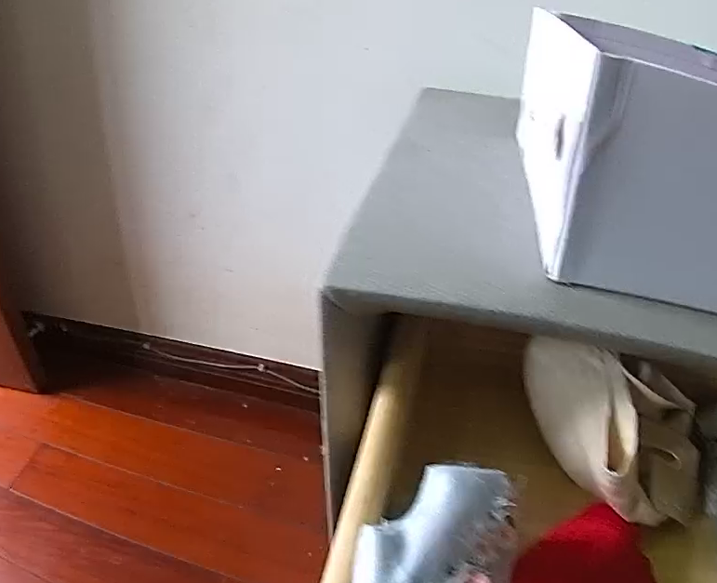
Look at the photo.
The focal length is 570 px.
Operator: For this image, determine the depth of pixel [680, 33].
A. 492 mm
B. 282 mm
Robot: A.
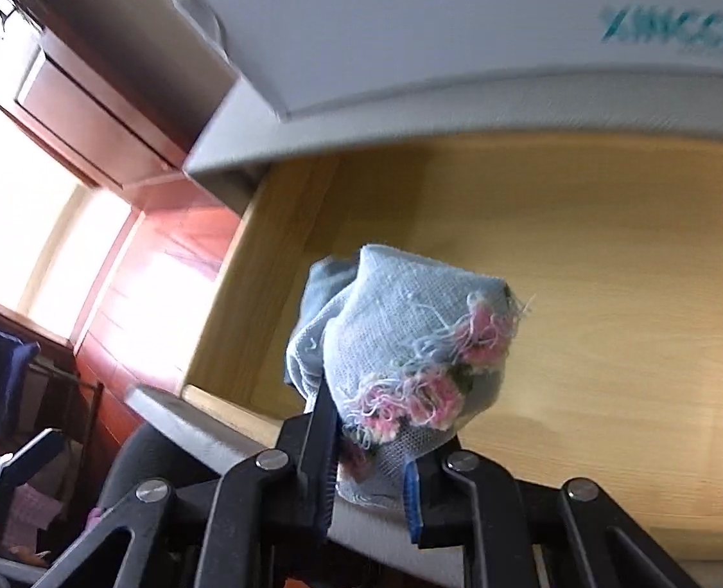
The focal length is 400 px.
Operator: For this image, determine the depth of pixel [686, 371].
A. 94 mm
B. 163 mm
C. 283 mm
D. 55 mm
Robot: B.
